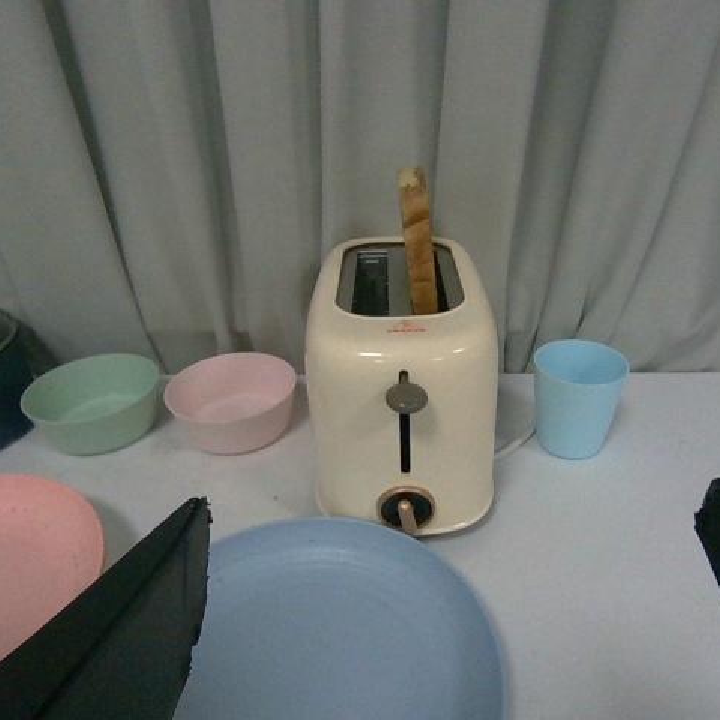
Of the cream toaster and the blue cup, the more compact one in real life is the blue cup.
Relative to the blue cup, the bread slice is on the left in the image.
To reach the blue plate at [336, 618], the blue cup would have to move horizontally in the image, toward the left.
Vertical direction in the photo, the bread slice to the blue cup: down.
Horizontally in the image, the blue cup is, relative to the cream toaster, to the right.
